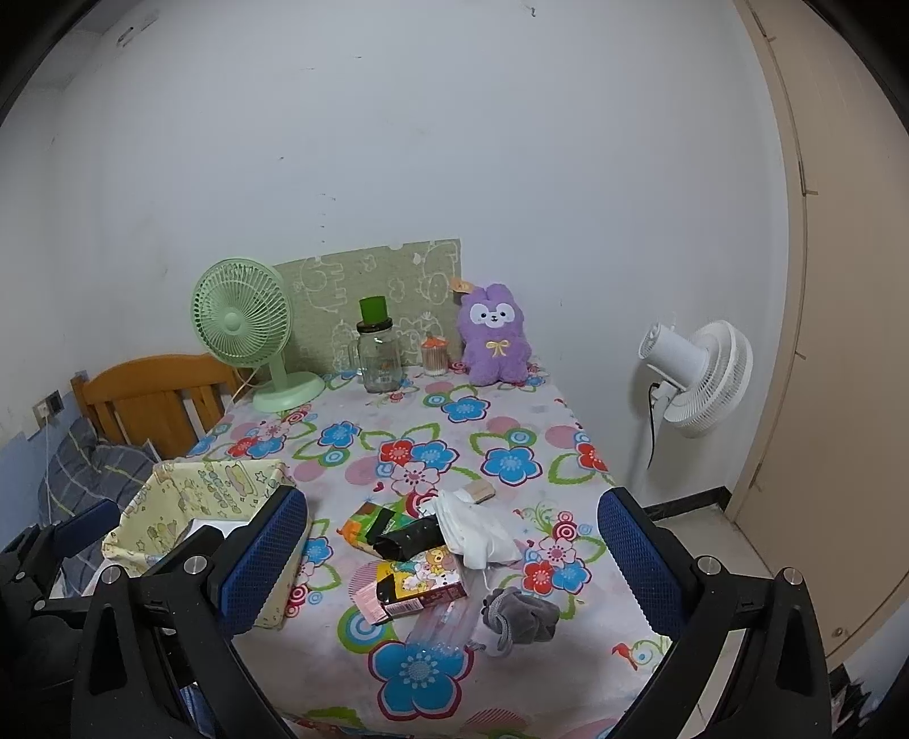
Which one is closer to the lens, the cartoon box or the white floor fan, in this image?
the cartoon box

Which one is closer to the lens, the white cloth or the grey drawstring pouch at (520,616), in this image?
the grey drawstring pouch

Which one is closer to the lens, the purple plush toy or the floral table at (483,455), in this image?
the floral table

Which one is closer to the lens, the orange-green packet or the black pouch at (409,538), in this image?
the black pouch

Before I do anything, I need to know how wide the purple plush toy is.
0.127 meters

